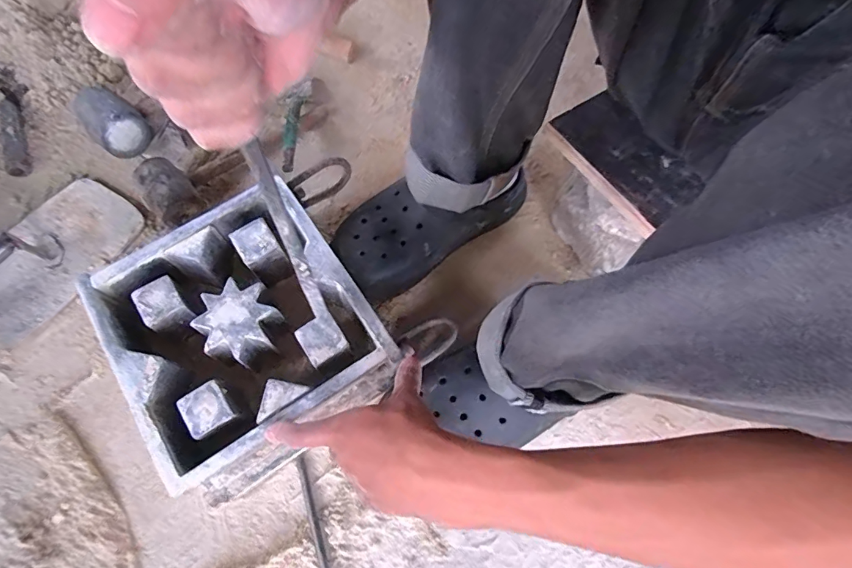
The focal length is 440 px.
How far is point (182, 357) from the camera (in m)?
0.409
